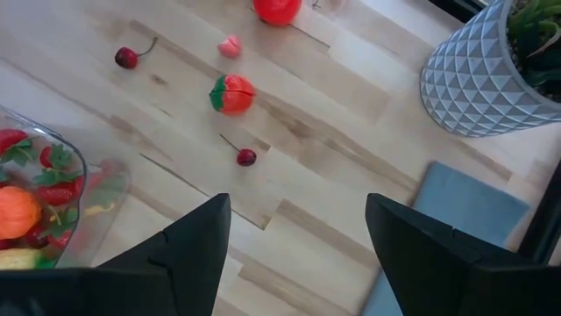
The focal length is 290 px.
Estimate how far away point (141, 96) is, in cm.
33.4
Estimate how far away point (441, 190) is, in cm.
33.5
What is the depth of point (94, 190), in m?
0.31
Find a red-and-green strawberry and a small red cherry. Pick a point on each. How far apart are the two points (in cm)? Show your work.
Red-and-green strawberry: at (16, 144), depth ≈ 29.4 cm
Small red cherry: at (246, 158), depth ≈ 31.9 cm
Gap in the image plane ≈ 23.8 cm
Depth gap = 31.9 - 29.4 = 2.5 cm
Total distance = √(gap in the image plane² + depth gap²) = √(23.8² + 2.5²) = 23.9 cm
